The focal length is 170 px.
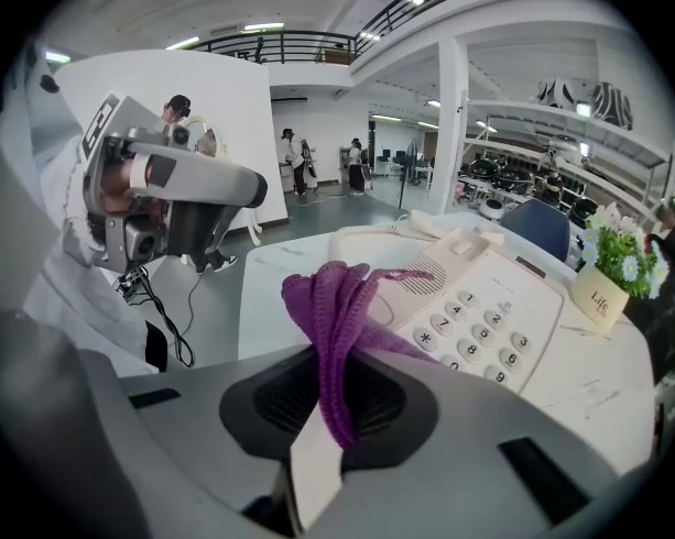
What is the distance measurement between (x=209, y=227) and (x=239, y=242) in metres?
2.33

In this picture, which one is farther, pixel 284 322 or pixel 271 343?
pixel 284 322

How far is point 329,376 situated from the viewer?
8.0 centimetres

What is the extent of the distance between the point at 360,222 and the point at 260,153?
5.470ft

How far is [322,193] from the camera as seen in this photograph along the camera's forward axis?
3.96m

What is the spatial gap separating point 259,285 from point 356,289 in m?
0.18

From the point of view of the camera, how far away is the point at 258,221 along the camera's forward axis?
2.13m

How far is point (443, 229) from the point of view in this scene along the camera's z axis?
311 millimetres

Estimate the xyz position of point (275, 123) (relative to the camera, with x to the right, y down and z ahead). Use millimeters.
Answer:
(-1566, -3712, 3218)

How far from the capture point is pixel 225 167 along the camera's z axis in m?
0.08

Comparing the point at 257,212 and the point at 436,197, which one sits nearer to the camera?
the point at 436,197

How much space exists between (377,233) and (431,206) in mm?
2100

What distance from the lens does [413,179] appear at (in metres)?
5.22

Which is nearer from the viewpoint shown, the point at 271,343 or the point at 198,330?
the point at 271,343

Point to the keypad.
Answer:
(481, 312)

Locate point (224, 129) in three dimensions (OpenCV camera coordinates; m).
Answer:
(-1.300, -1.599, 1.304)

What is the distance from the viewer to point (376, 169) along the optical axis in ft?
16.33

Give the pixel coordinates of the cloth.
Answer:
[338,304]

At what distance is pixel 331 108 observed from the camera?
11.258 ft
